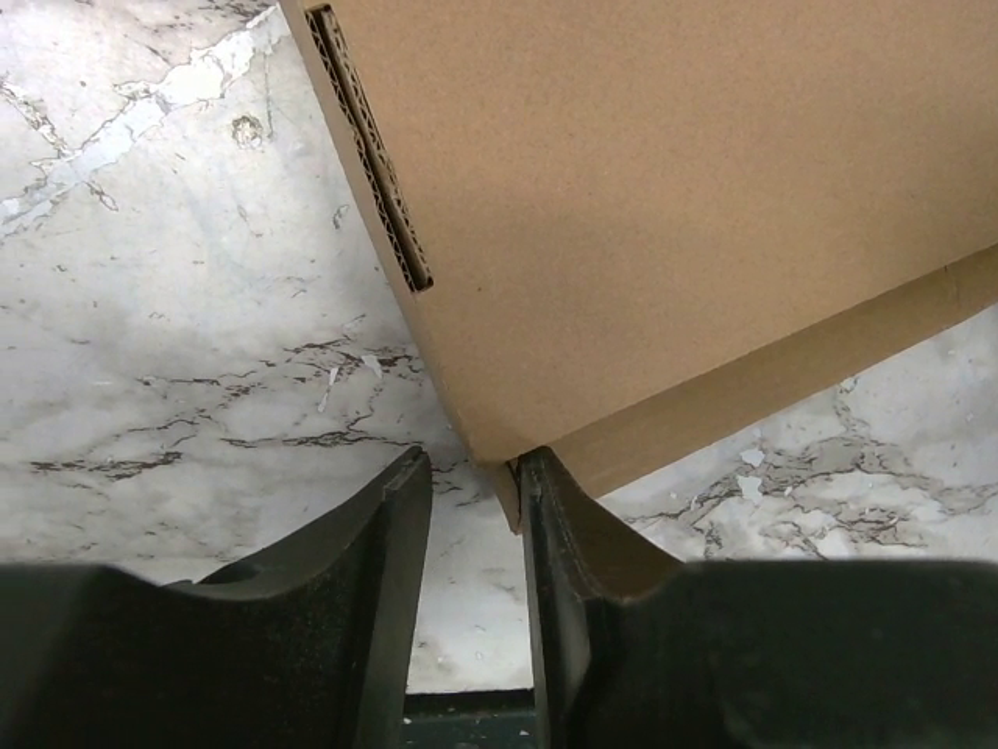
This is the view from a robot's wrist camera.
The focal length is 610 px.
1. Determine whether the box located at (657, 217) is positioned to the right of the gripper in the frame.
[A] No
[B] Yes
[B]
